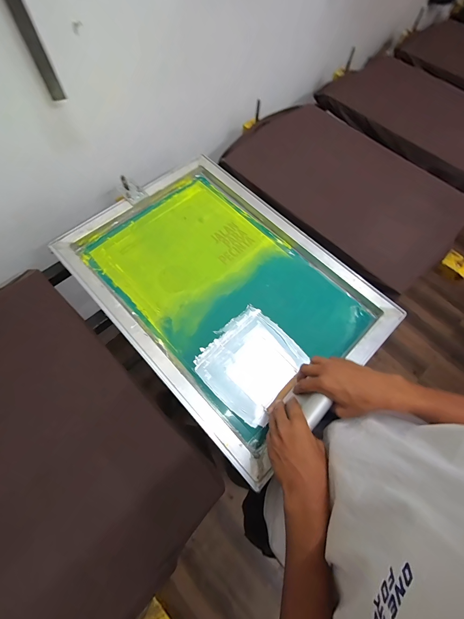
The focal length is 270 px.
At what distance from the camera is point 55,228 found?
0.816 meters

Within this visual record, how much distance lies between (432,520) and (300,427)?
187mm

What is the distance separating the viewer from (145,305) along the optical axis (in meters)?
0.600

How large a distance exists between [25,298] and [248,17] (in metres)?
1.138

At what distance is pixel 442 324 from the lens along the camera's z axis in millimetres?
1574

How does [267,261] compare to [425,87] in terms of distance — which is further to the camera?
[425,87]

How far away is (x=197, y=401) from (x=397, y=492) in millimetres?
333

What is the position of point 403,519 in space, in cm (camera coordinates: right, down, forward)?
(13.5, 16.6, 21.6)

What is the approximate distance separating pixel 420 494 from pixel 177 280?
1.749 feet

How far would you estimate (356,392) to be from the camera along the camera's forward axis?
387 millimetres

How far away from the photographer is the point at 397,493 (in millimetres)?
241

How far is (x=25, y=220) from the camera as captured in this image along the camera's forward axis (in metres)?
0.756

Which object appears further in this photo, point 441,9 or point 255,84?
point 441,9

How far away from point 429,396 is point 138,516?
0.503 m

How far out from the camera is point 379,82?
113.8 centimetres

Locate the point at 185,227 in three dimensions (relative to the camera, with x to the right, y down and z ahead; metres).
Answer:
(-0.117, -0.205, 0.690)

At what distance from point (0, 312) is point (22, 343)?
100mm

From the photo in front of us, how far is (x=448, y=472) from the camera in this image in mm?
221

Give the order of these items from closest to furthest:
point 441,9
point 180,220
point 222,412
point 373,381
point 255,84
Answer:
1. point 373,381
2. point 222,412
3. point 180,220
4. point 255,84
5. point 441,9

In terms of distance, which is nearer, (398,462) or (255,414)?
(398,462)

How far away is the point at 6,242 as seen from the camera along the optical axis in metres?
0.747

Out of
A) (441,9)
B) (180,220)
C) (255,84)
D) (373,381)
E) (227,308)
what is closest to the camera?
(373,381)

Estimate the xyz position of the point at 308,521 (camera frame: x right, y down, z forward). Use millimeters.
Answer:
(89, 249, 321)
